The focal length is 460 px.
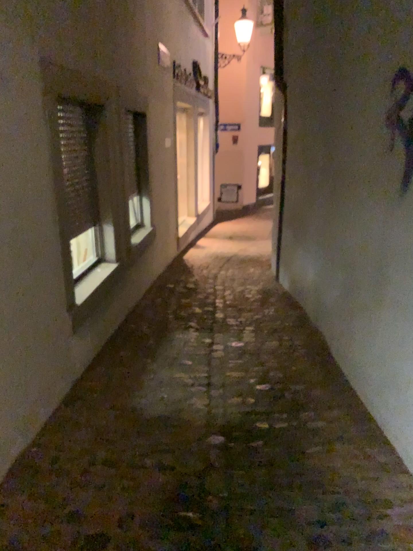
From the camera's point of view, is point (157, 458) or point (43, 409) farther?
point (43, 409)

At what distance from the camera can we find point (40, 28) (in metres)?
2.16

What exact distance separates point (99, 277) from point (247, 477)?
1832 mm

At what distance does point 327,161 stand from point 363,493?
232cm

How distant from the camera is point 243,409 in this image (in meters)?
2.48

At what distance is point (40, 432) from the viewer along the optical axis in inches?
86.3

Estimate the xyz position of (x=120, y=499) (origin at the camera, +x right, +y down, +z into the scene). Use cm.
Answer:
(-34, 91, 181)

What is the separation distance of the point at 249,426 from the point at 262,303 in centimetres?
208

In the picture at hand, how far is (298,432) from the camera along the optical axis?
2238 millimetres

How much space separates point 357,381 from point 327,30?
95.4 inches

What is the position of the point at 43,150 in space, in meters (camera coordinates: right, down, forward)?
(-0.78, -0.57, 2.20)

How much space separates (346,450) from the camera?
209 centimetres

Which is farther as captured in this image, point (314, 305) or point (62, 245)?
point (314, 305)

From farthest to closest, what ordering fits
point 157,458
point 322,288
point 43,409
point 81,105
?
point 322,288 > point 81,105 > point 43,409 > point 157,458

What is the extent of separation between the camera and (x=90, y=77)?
9.51 ft

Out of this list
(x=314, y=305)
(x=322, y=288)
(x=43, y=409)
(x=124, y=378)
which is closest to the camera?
(x=43, y=409)

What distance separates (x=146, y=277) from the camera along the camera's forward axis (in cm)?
475

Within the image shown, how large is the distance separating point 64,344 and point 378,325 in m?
1.68

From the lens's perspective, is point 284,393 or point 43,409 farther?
point 284,393

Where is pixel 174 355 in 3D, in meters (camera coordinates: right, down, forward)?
(-0.22, 0.59, 3.17)

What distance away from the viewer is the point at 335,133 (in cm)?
316

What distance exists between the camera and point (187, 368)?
9.80 feet

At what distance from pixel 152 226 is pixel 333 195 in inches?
89.9
